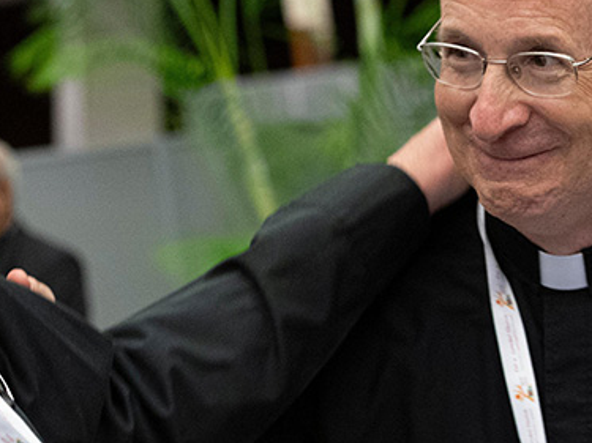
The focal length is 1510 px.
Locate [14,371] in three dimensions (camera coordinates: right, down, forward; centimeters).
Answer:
(-30, 16, 160)

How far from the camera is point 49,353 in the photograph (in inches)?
64.2

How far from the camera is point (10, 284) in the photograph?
5.53 ft

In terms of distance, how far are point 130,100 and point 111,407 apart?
9105 mm

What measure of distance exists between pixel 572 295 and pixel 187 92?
15.1 ft

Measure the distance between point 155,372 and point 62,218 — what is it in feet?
18.7

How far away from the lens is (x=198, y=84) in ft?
20.7

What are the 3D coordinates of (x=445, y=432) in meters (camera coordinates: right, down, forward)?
(0.17, 0.24, 1.78)

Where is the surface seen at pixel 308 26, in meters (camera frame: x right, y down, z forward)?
(0.12, -1.94, 14.91)

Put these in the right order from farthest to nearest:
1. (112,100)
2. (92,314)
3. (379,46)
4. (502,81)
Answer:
(112,100), (92,314), (379,46), (502,81)

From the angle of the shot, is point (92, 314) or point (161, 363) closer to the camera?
point (161, 363)

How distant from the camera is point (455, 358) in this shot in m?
1.80

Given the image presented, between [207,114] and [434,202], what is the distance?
446cm

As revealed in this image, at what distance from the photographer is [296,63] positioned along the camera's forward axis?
578 inches

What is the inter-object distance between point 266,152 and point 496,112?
15.1 ft

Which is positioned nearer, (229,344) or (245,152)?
(229,344)

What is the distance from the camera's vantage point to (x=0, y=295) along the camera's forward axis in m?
1.65

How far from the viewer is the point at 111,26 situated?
734cm

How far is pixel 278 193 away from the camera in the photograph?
620 cm

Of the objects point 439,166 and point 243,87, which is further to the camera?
point 243,87

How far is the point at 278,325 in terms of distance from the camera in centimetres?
175

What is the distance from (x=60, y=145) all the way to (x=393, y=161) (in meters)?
10.6

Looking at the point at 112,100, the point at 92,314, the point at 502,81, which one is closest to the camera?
the point at 502,81
